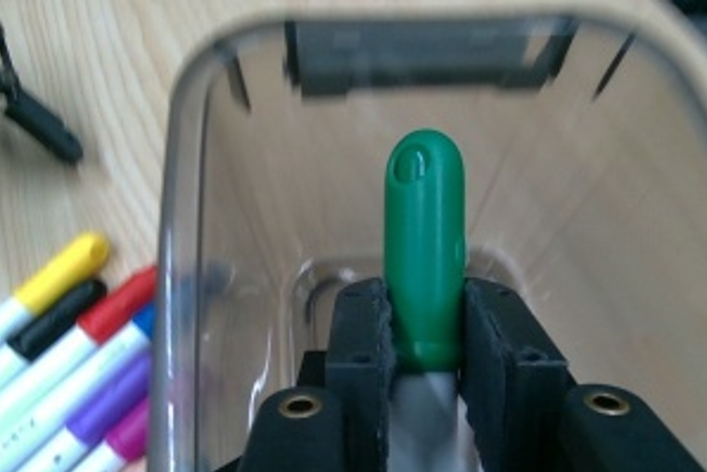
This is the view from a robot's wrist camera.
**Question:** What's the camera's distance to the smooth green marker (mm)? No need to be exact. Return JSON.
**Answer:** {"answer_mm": 102}

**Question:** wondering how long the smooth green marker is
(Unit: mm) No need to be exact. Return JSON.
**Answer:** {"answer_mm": 50}

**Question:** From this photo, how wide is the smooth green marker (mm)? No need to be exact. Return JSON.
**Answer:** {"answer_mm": 17}

